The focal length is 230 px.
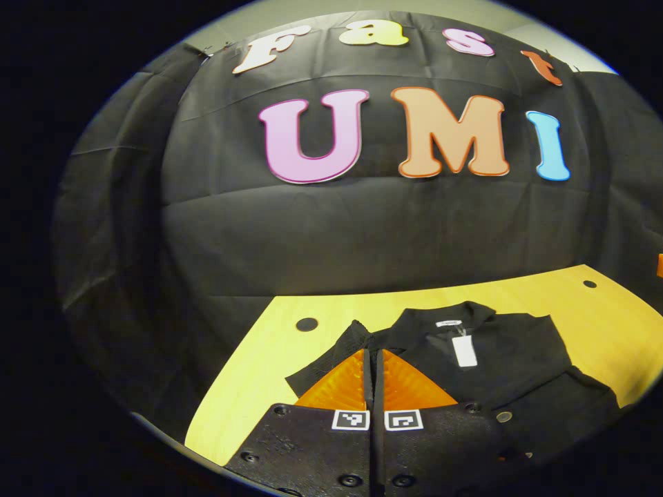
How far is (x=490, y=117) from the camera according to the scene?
36.6cm

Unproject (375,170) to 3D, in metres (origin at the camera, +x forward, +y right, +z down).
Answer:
(0.496, 0.100, -0.219)

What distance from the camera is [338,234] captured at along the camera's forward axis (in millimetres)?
559

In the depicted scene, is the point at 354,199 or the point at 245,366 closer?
the point at 245,366

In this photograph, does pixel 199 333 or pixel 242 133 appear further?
pixel 199 333

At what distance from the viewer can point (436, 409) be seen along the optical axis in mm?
54

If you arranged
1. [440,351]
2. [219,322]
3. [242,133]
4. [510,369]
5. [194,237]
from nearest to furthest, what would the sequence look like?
[510,369] < [440,351] < [242,133] < [194,237] < [219,322]

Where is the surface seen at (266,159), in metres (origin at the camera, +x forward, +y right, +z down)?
(0.540, -0.188, -0.272)

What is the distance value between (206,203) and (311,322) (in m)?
0.496

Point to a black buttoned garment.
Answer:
(520,373)

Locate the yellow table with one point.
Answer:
(617,332)

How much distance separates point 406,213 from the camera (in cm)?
51.6

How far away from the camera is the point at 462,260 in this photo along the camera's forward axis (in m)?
0.528

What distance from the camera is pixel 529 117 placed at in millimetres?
318

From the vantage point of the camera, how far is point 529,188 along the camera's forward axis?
40.9 cm

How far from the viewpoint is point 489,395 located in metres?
0.169

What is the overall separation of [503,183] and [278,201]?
2.010ft

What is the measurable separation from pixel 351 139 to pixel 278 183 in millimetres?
225

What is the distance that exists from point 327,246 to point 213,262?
380 mm
